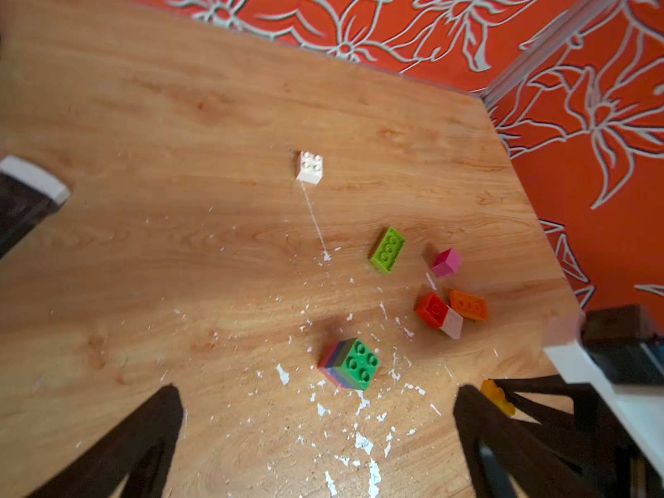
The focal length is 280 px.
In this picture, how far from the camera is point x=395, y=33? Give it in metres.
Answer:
~0.547 m
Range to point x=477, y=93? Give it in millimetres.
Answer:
~772 mm
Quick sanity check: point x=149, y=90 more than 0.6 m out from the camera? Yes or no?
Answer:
no
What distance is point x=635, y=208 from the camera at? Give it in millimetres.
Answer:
~577 mm
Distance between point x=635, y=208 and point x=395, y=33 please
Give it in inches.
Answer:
~22.3 in
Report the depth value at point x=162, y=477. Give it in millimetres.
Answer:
~86 mm
